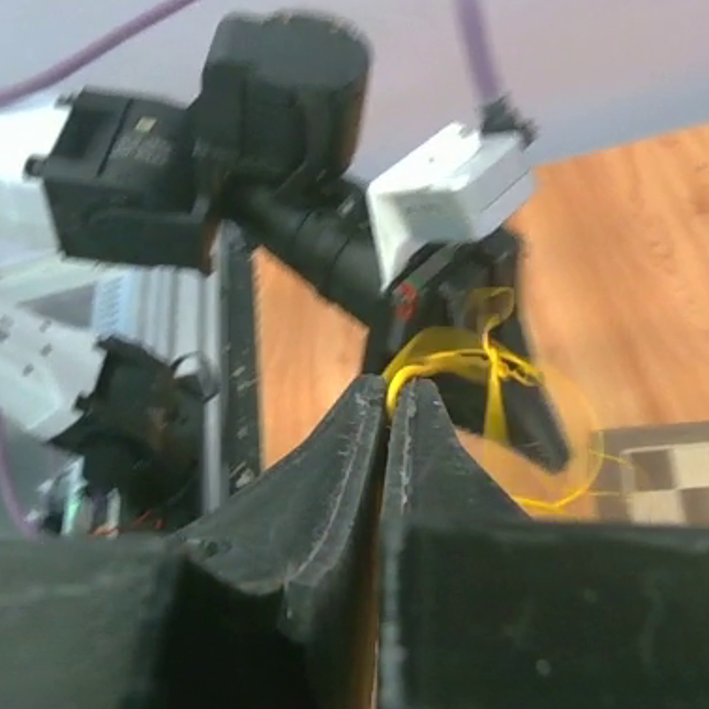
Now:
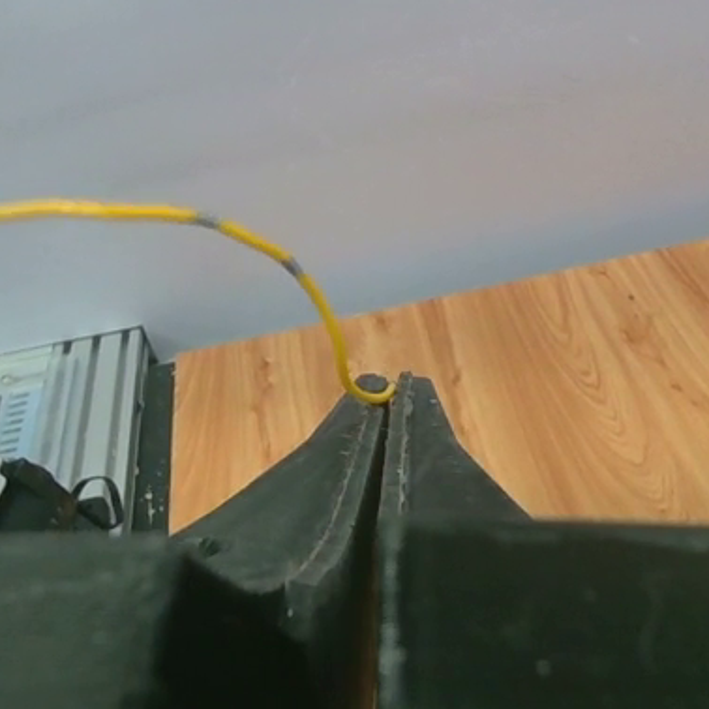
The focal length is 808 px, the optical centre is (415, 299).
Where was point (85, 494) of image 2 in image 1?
[180, 371]
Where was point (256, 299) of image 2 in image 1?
hidden
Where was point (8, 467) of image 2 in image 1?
[105, 344]
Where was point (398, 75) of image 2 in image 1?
out of view
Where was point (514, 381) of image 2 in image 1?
[584, 254]
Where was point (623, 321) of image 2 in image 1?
[694, 192]
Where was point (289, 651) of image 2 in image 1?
on the gripper
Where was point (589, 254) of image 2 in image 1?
[659, 124]
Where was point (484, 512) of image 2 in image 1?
on the gripper
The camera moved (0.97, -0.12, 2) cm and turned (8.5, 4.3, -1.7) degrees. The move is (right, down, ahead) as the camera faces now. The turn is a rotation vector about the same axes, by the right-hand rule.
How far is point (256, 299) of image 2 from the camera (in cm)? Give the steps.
Same point in image 1: hidden, so can't triangulate
Depth ≈ 82.6 cm
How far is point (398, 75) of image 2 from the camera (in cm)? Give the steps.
Same point in image 1: out of view, so can't triangulate
Depth ≈ 69.6 cm
